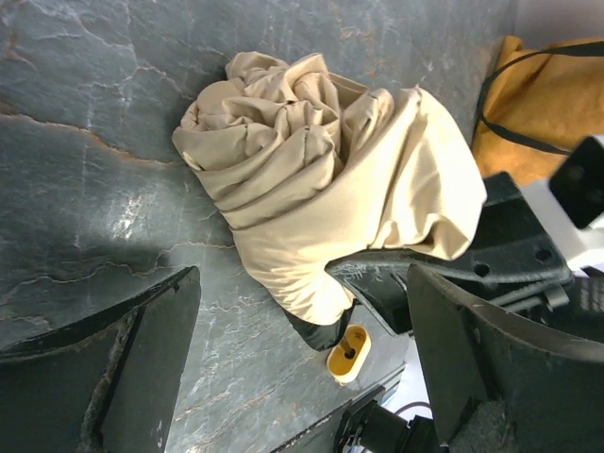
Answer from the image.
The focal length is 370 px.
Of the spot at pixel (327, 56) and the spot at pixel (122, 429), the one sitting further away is the spot at pixel (327, 56).
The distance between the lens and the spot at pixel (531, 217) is twenty-one centimetres.
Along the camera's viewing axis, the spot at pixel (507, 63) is sixty centimetres out.
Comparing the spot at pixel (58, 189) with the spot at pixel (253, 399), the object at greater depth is the spot at pixel (253, 399).
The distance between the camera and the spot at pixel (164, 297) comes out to eleven centimetres.
